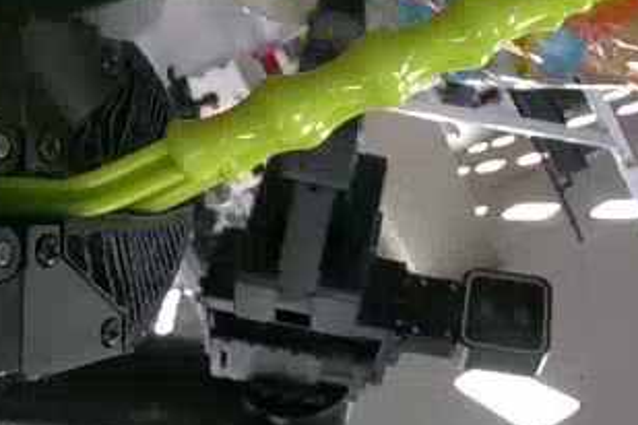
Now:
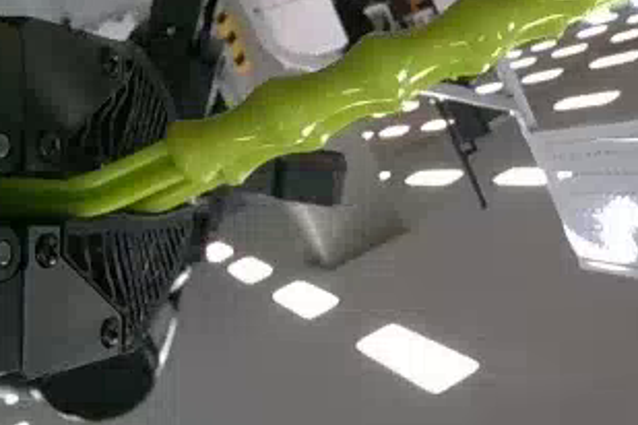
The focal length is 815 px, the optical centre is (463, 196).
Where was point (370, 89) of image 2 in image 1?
moved
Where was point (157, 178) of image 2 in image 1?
moved
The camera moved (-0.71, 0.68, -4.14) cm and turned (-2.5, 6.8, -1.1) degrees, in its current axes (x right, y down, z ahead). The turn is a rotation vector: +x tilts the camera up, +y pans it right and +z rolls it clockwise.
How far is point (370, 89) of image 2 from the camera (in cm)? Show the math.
In image 1: it moved, so can't triangulate
Depth ≈ 16.0 cm
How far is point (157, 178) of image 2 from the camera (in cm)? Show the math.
In image 1: it moved, so can't triangulate
Depth ≈ 16.9 cm
